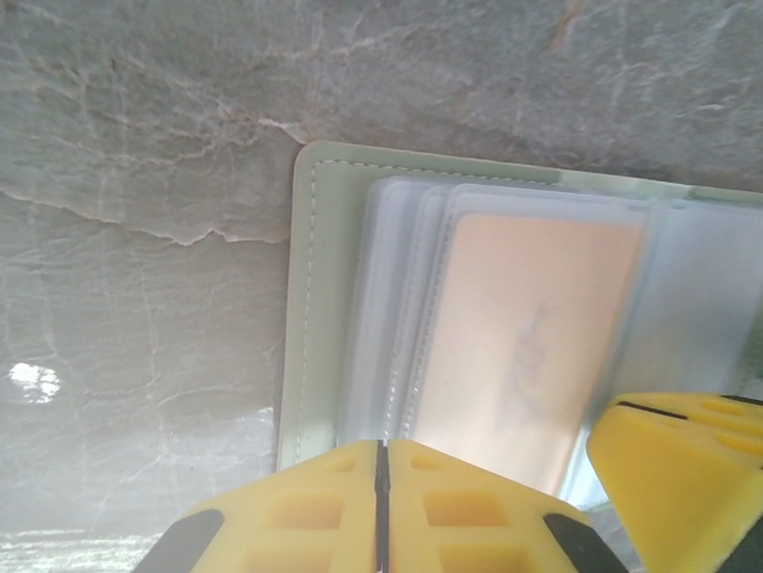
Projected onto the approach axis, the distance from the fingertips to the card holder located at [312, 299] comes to 1.7 cm.
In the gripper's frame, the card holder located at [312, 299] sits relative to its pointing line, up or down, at 2.8 cm up.
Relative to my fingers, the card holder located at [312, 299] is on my left.
